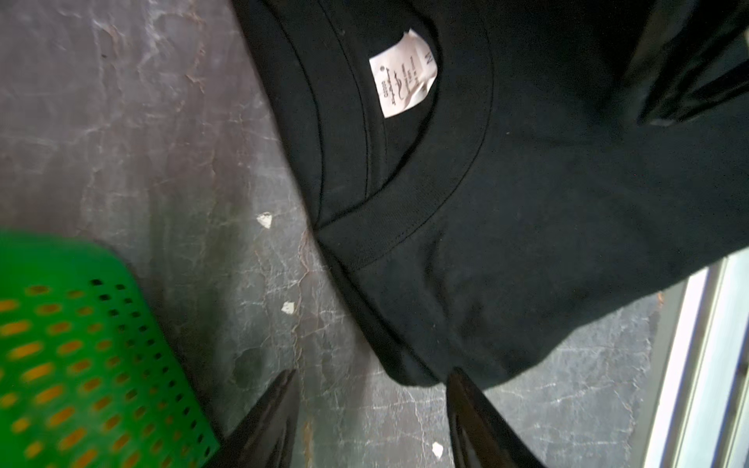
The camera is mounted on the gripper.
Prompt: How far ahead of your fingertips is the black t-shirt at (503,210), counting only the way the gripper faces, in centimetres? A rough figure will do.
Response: 6 cm

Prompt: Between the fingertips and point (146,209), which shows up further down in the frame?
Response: the fingertips

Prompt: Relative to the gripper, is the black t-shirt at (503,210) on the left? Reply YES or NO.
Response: NO

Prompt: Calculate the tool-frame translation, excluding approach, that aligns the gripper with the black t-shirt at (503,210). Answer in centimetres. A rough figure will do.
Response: right by 7 cm, up by 4 cm

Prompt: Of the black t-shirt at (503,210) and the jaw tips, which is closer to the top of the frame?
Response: the black t-shirt at (503,210)

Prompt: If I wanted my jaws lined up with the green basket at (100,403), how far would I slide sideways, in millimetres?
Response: left by 94 mm

